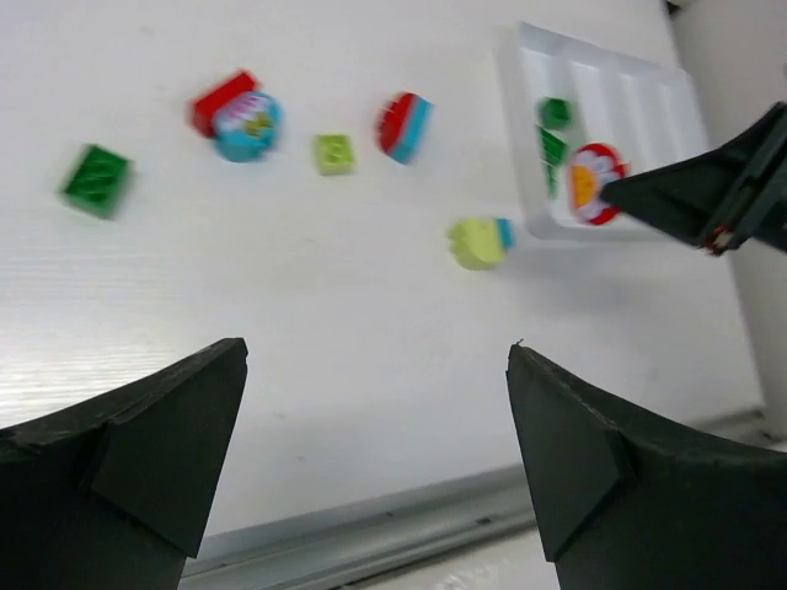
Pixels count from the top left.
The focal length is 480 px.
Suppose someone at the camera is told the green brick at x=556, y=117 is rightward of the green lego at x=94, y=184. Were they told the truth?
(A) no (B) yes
B
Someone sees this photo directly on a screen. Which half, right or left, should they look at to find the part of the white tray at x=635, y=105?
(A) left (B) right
B
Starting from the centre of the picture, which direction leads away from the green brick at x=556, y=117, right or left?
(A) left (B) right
A
